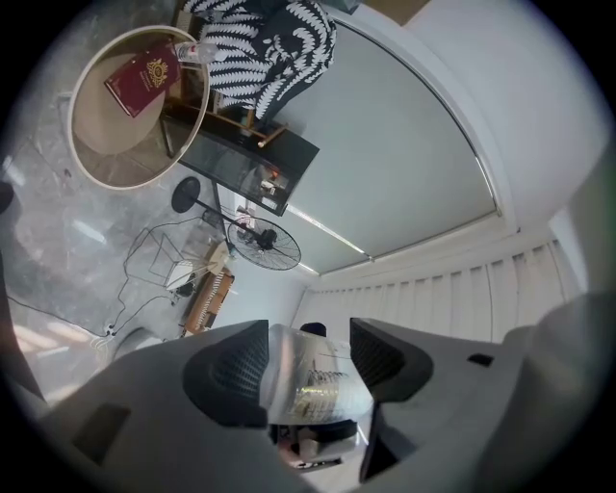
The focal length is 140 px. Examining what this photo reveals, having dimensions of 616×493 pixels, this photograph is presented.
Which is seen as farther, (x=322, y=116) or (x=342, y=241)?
(x=342, y=241)

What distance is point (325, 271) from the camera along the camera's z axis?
3426mm

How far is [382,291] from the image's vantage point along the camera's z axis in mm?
2201

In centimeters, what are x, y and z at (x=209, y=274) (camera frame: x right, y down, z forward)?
(-242.5, 66.6, 305.3)

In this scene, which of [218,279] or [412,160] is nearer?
[412,160]

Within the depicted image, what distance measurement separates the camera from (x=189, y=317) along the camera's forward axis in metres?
2.574

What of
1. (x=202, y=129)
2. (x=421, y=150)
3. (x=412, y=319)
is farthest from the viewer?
(x=412, y=319)

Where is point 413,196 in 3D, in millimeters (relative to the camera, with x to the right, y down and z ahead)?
(980, -480, 1172)

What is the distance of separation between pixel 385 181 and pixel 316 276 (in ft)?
10.088

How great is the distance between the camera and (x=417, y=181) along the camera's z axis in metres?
1.036

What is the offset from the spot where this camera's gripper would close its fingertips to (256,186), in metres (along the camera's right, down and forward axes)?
(-0.340, -0.431, 0.720)

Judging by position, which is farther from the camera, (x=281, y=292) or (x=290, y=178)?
(x=281, y=292)

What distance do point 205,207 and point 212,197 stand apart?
0.622 m

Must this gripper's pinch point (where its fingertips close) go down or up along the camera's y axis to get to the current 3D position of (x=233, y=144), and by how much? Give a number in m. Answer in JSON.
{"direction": "up", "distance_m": 0.580}

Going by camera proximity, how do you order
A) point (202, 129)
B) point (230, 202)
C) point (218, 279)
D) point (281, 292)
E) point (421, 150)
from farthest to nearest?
1. point (281, 292)
2. point (218, 279)
3. point (230, 202)
4. point (421, 150)
5. point (202, 129)

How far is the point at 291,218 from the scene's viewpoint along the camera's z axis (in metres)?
2.077

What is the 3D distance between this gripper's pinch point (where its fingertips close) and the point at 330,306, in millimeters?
3249

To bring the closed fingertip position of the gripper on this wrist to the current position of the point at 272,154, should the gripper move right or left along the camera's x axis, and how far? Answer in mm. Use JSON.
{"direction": "left", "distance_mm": 206}

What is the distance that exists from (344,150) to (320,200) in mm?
654

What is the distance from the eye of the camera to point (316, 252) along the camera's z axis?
108.30 inches

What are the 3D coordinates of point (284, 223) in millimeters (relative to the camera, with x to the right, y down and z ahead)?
(-410, -371, 2260)

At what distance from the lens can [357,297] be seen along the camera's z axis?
8.532ft

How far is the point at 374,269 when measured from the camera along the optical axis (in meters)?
2.297

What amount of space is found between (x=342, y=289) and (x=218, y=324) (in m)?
3.315

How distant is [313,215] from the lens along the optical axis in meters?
1.897

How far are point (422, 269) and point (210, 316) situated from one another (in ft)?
14.821

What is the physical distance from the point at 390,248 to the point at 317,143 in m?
1.671
